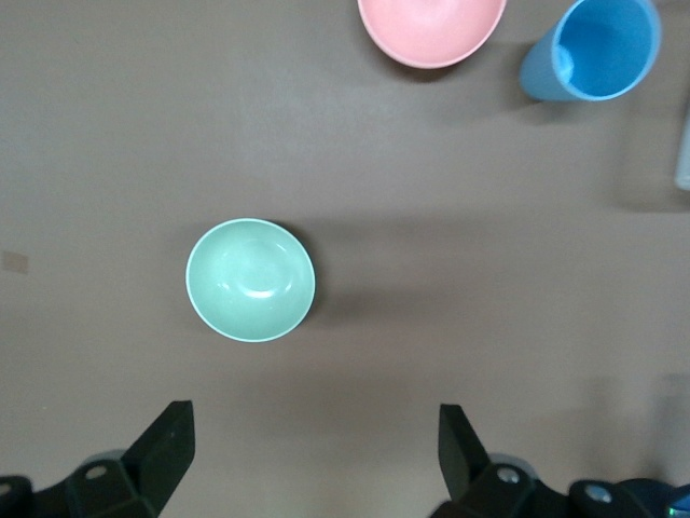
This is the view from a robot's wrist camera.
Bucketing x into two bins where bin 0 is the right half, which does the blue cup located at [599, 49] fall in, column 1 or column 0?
column 0
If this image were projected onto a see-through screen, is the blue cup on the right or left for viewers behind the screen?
left
